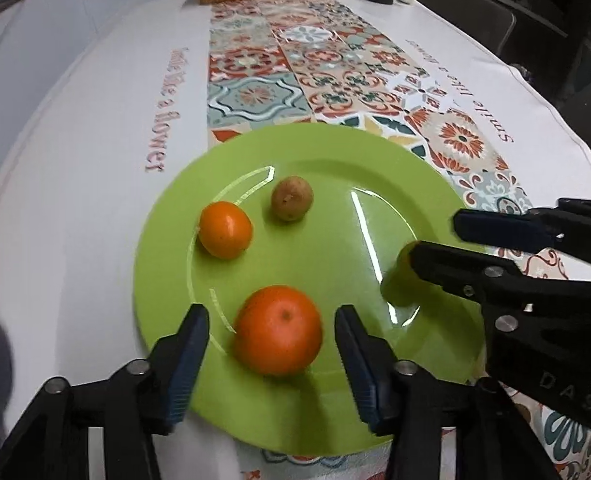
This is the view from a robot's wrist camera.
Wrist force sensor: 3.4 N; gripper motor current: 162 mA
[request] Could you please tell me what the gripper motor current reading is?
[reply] 162 mA
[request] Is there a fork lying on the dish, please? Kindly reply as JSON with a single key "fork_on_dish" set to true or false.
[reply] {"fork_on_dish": false}
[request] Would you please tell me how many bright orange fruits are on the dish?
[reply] There are two bright orange fruits on the dish.
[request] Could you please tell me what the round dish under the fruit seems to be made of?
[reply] It seems to be made of smooth, glossy plastic or glazed ceramic.
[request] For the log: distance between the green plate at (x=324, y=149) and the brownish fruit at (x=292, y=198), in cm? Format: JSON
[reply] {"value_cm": 6}
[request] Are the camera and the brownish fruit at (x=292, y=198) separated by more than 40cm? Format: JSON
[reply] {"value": false}
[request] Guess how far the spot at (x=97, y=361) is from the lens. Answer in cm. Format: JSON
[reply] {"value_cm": 14}
